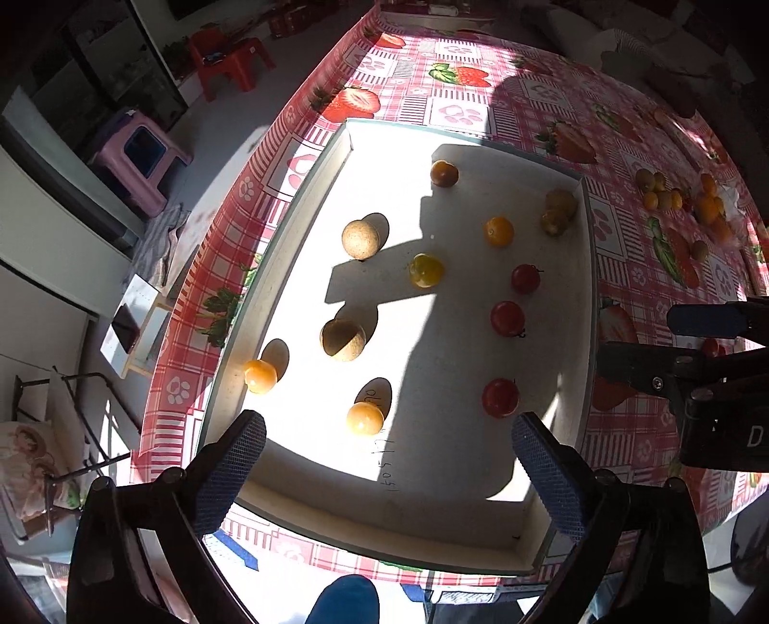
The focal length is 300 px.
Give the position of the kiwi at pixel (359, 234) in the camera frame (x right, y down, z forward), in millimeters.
(-18, -59, 182)

